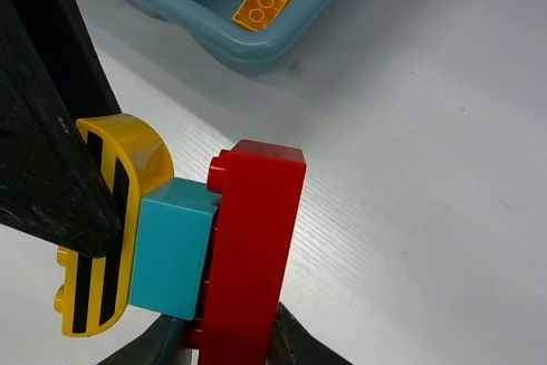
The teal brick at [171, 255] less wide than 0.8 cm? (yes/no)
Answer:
No.
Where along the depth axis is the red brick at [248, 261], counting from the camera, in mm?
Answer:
115 mm.
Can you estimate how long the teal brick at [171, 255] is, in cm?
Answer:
4.0 cm.
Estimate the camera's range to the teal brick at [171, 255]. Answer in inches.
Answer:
4.6 in.
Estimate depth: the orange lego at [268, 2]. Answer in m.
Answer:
0.377 m.
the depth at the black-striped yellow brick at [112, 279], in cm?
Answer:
12.3 cm.
